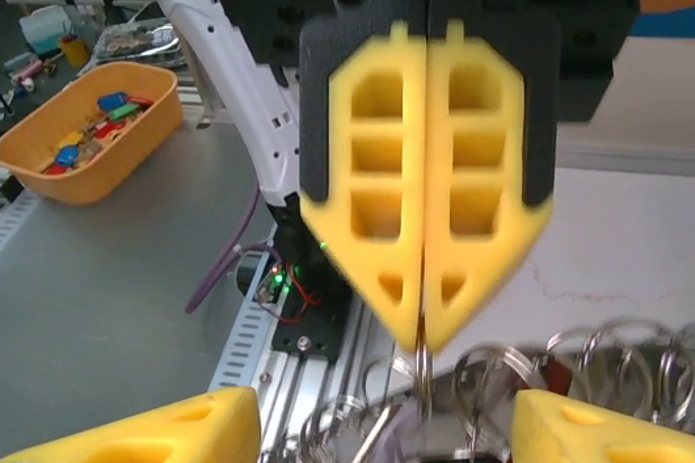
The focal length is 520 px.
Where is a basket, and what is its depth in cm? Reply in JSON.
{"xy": [24, 150], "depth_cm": 69.8}
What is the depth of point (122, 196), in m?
0.687
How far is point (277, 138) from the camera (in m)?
0.431
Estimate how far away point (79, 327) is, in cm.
55.6
